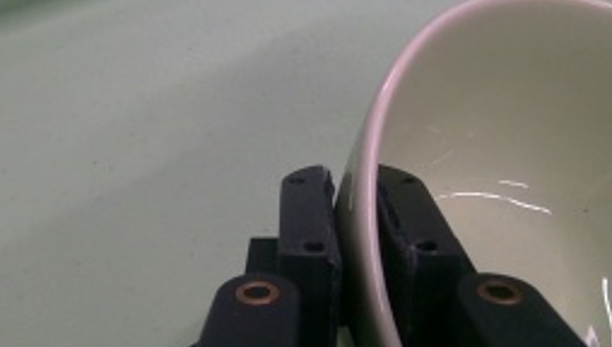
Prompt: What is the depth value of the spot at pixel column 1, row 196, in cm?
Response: The camera is 11.9 cm from the spot at pixel column 1, row 196.

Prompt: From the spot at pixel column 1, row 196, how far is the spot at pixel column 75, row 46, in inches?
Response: Looks like 1.9 in.

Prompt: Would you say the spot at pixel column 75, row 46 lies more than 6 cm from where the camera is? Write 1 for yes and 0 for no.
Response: 1

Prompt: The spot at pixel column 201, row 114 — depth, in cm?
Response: Close to 14.7 cm.

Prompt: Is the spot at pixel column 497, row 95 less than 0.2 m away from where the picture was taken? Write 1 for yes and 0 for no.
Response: 1

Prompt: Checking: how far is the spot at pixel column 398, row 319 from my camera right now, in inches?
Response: Approximately 3.2 in.

